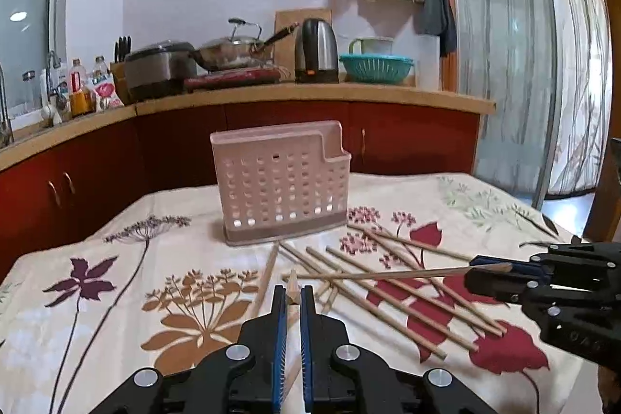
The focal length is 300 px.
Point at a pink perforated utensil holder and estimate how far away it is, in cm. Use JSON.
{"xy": [284, 178], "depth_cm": 37.1}
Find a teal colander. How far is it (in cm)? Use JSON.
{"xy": [364, 68], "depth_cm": 92.8}
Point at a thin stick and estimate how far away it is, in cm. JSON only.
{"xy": [382, 234], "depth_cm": 40.8}
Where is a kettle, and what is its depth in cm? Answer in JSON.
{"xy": [316, 53], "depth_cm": 80.8}
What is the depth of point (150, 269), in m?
0.354
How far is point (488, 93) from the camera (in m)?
1.232
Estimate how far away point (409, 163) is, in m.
0.775
